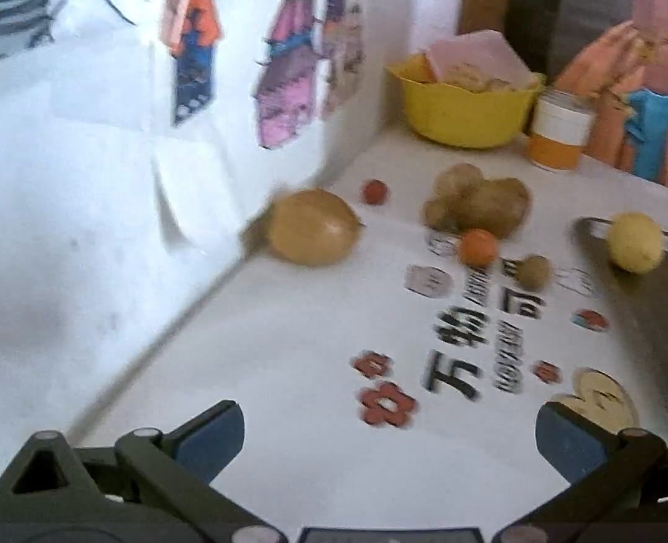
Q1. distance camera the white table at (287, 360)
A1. about 25.6 cm

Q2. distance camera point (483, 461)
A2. about 20.2 cm

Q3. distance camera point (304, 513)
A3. about 17.7 cm

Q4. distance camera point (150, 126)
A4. about 20.9 cm

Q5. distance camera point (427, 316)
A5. about 29.6 cm

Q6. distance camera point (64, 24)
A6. about 13.7 cm

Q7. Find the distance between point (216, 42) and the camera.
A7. about 23.0 cm

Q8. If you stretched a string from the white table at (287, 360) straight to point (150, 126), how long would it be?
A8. about 14.7 cm

